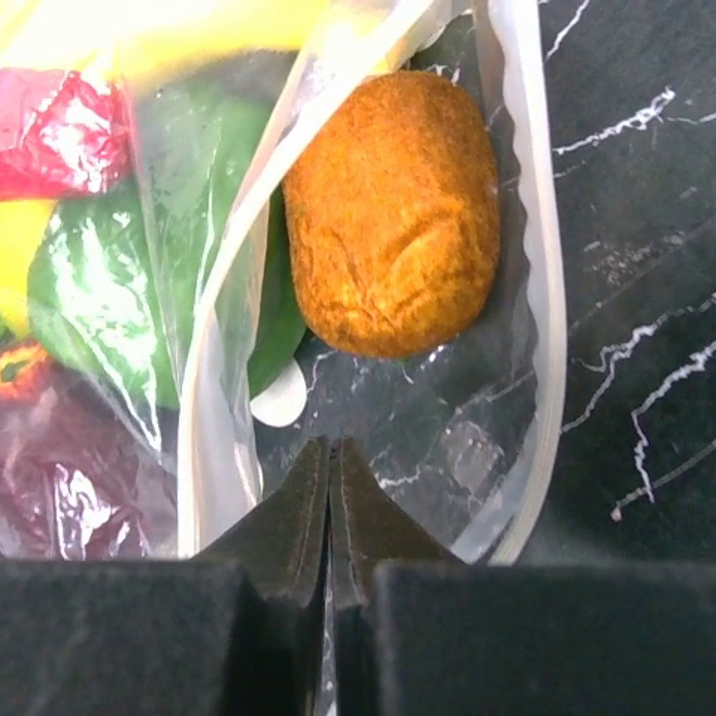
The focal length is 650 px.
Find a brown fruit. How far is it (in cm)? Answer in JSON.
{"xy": [391, 182], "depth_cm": 14.1}
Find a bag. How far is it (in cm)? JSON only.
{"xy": [70, 327], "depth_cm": 16.7}
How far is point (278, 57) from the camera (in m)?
0.153
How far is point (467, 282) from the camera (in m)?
0.145
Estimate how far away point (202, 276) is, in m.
0.156
